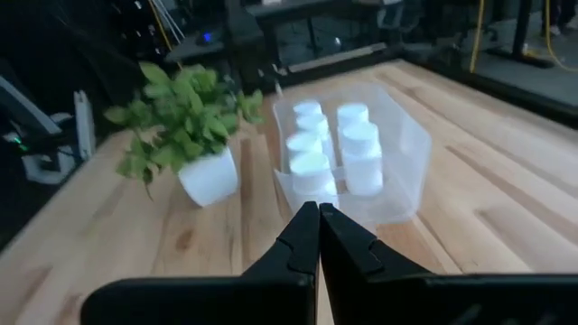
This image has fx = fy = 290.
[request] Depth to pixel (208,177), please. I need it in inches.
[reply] 13.5 inches.
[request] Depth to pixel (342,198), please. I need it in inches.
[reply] 10.5 inches.
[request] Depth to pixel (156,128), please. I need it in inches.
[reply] 12.3 inches.
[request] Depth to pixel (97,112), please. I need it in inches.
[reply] 26.2 inches.
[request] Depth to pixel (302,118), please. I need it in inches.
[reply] 14.0 inches.
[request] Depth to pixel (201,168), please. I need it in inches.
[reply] 13.0 inches.
